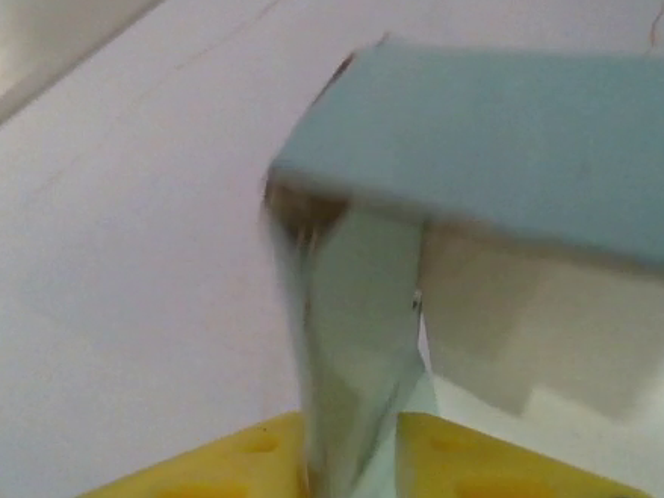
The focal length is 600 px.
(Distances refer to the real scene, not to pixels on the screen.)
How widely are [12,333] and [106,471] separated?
0.082 m

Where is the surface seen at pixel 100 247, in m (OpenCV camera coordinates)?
(-0.097, -0.001, 0.251)

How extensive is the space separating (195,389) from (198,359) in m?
0.011

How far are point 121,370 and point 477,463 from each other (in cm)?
17.0

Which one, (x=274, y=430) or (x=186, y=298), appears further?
(x=186, y=298)

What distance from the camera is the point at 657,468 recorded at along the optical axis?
0.143m

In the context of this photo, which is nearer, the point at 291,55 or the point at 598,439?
the point at 598,439

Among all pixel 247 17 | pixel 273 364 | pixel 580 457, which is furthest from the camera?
pixel 247 17

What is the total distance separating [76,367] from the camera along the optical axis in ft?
0.735

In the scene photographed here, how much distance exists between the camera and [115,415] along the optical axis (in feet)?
0.679

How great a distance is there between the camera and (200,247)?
0.230 meters

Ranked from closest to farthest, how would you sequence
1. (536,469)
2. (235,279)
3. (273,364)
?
(536,469) < (273,364) < (235,279)

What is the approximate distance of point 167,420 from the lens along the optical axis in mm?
199

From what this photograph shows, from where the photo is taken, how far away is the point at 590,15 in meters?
0.216

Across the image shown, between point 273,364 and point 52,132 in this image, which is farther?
point 52,132

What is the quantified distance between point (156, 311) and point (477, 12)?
17.3 centimetres

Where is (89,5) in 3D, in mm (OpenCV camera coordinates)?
(-141, -142, 341)

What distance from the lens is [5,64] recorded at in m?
0.338

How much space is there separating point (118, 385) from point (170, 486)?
15.3 cm

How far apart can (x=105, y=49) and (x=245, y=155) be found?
0.140 metres

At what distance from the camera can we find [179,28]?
311 millimetres

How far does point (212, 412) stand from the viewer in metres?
0.194

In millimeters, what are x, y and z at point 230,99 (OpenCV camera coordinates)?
(-46, -68, 267)
